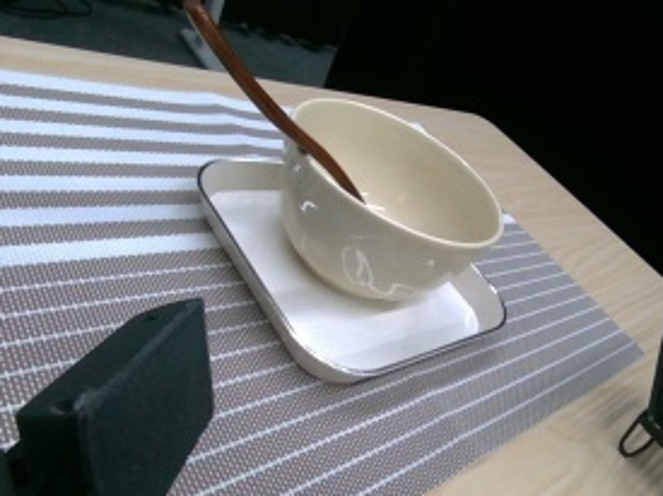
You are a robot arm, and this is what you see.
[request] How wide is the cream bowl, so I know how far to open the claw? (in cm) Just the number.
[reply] 10.2
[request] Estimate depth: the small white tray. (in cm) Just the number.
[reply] 26.1
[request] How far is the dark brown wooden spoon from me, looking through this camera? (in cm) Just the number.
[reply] 17.2
